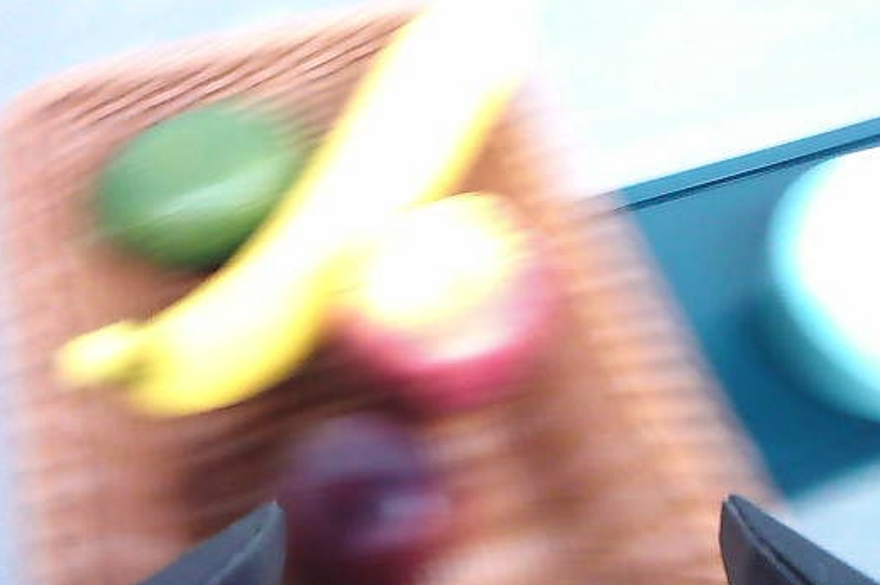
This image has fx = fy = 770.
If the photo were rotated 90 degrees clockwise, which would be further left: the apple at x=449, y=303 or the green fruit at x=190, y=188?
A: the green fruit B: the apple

B: the apple

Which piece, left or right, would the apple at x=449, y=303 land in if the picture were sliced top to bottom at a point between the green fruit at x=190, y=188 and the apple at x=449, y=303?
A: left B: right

B: right

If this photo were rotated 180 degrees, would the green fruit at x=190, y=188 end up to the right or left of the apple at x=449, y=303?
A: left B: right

B: right

